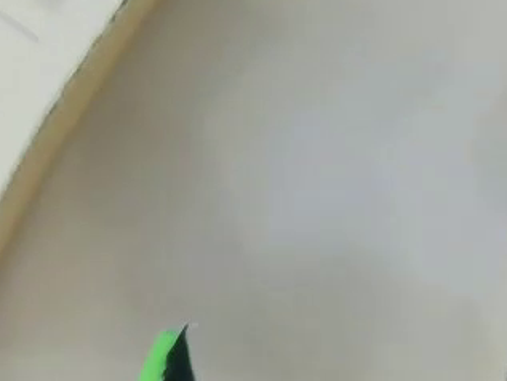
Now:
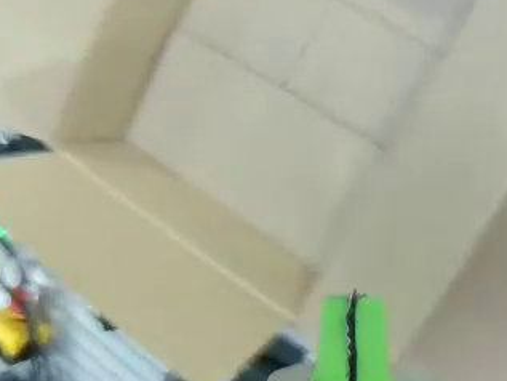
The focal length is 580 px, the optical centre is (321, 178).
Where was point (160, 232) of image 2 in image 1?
out of view
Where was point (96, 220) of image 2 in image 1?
out of view
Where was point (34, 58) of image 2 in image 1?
out of view
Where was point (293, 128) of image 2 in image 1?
out of view
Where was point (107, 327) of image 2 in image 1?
out of view
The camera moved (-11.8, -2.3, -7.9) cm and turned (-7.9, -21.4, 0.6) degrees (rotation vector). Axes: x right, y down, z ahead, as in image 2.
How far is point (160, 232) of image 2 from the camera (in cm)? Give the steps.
In image 1: out of view, so can't triangulate
Depth by eye ≈ 42.5 cm
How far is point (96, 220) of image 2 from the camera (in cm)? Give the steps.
In image 1: out of view, so can't triangulate
Depth by eye ≈ 39.4 cm
